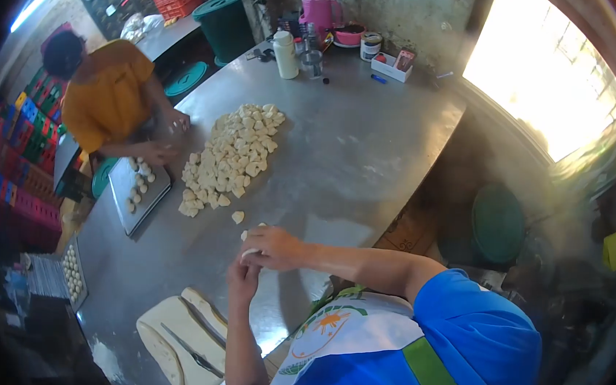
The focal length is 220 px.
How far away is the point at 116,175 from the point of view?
2.838 feet

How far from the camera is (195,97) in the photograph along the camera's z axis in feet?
3.326

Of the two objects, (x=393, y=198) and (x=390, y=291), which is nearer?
(x=390, y=291)

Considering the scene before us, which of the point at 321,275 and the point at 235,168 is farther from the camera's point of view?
the point at 235,168

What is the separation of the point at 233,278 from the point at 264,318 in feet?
0.977

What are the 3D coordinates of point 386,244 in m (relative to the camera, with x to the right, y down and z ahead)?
(0.562, 0.374, 1.521)

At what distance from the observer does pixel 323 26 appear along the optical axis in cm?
95.0

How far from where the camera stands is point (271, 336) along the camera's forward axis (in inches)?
23.39

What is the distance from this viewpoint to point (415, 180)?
0.739m

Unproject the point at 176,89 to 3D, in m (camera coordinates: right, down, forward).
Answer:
(-1.215, -0.939, 1.642)

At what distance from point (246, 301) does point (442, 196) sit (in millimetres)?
1228

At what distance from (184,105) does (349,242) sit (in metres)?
1.047

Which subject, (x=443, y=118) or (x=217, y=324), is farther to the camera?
(x=443, y=118)

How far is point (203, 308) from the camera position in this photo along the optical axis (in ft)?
2.013

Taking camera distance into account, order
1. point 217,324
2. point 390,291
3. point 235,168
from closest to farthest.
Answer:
point 390,291 → point 217,324 → point 235,168

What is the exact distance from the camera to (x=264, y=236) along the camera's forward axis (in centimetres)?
42.8

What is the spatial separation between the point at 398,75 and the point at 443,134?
1.183 feet

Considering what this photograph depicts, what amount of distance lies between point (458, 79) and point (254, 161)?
3.300ft

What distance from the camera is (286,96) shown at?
952 millimetres

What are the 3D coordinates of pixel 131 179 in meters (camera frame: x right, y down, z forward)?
(-0.846, -0.061, 0.820)

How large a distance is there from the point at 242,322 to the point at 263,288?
0.255 metres

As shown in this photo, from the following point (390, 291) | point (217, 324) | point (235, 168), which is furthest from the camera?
point (235, 168)

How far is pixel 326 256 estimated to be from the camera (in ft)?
1.379
